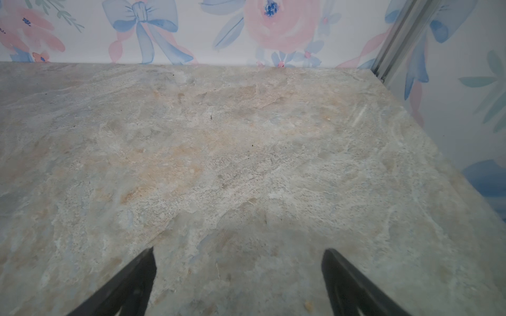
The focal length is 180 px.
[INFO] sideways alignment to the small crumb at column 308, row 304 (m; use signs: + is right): +0.05
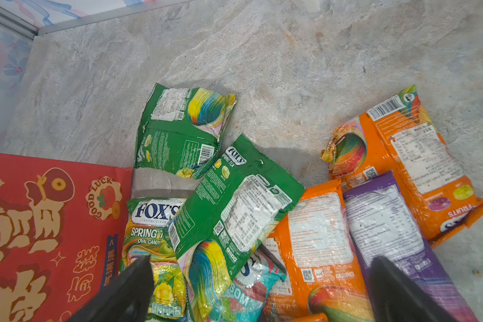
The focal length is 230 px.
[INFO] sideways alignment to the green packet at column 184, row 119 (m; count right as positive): -0.11
